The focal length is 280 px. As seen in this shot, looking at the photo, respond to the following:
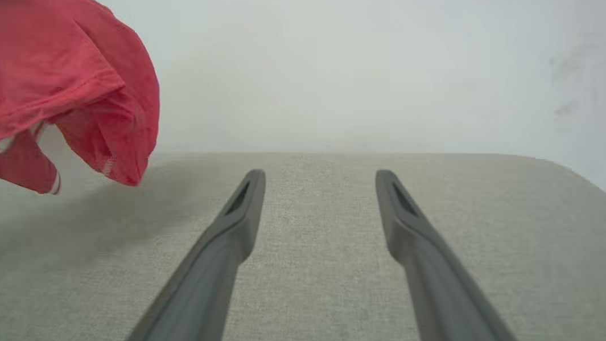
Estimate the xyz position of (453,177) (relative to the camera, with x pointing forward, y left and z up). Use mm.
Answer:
(356, -198, -10)

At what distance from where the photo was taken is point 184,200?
33.9 cm

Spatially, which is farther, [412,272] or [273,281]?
[273,281]

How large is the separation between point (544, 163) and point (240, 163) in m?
0.468

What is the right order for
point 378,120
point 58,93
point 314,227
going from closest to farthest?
point 58,93, point 314,227, point 378,120

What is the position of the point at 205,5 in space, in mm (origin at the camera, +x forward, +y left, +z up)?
(514, 183, 310)

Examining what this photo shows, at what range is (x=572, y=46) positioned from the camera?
46.6 cm

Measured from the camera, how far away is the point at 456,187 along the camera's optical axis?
335mm

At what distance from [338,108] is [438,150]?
24.2 centimetres

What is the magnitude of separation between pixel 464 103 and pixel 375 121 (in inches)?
7.06

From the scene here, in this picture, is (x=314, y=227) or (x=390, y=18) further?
(x=390, y=18)

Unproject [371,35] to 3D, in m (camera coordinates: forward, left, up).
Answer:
(0.503, -0.129, 0.253)

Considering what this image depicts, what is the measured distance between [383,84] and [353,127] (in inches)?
4.21

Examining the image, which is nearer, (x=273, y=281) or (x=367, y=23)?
(x=273, y=281)

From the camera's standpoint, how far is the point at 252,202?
92mm

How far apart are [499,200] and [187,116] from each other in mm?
603

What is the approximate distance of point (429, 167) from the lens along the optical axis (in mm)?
385

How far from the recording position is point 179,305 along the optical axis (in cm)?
6.1

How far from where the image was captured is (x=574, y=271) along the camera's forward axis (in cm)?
22.1

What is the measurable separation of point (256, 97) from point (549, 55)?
1.885 ft

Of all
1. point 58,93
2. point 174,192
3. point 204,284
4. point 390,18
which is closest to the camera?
point 204,284

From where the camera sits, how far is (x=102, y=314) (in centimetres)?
21.5

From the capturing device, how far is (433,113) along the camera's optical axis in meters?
0.558
